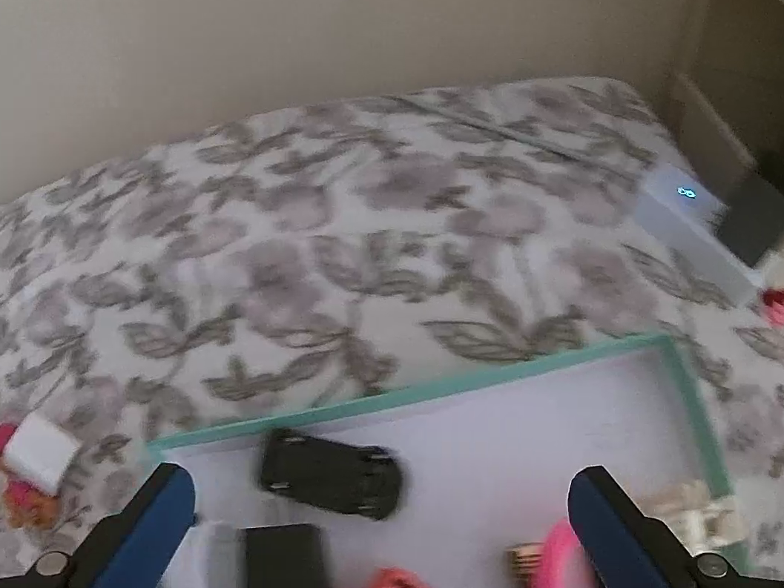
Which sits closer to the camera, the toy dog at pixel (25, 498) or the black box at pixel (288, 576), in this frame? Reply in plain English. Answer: It looks like the black box is nearer.
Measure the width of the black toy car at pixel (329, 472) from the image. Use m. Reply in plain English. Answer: I'd say 0.035 metres.
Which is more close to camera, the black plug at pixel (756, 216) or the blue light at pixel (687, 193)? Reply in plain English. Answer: The black plug.
